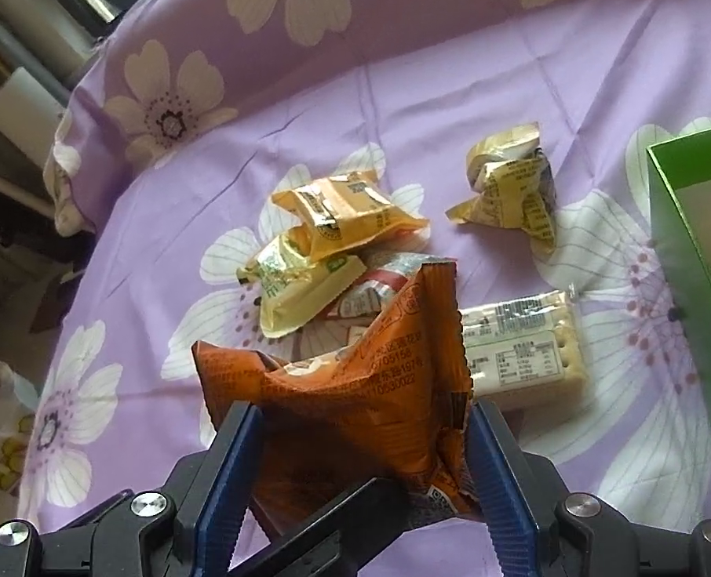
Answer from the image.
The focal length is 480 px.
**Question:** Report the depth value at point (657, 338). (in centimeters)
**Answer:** 21.4 centimeters

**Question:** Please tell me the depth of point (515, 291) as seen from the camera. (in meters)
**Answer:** 0.275 meters

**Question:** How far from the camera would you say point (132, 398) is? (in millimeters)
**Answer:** 394 millimeters

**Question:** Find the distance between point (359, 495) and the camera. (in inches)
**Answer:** 4.1 inches

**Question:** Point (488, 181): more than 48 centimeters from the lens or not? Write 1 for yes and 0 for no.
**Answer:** 0

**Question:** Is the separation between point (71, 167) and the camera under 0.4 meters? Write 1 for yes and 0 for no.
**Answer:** 0

